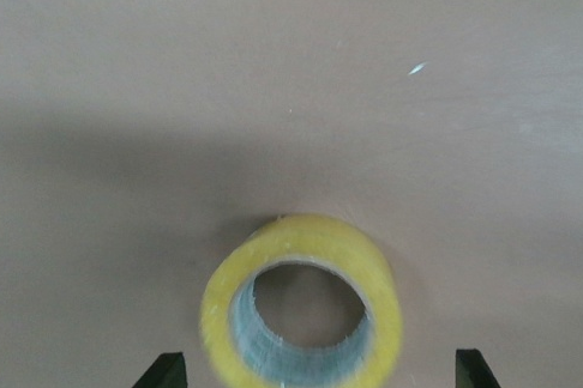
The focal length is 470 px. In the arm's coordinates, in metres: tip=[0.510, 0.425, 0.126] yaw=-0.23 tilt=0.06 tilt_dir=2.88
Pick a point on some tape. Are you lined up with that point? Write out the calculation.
Tape: at (299, 383)
Going straight down, the gripper lands at: (342, 273)
Error right in the image ≈ -0.021 m
Error up in the image ≈ -0.050 m
Image right, in the arm's axes = (cos(yaw), sin(yaw)) = (cos(-0.23), sin(-0.23)) = (0.974, -0.228)
Image up, in the arm's axes = (-sin(yaw), cos(yaw)) = (0.228, 0.974)
Move = error right × image right + error up × image up = -0.021 × (0.974, -0.228) + (-0.050) × (0.228, 0.974) = (-0.032, -0.044) m
Target = tip + move = (0.510, 0.425) + (-0.032, -0.044) = (0.478, 0.381) m
Distance to move = √((-0.032)² + (-0.044)²) = 0.054 m
Lined up (within 0.02 m)? 0.054 ≥ 0.02, so no
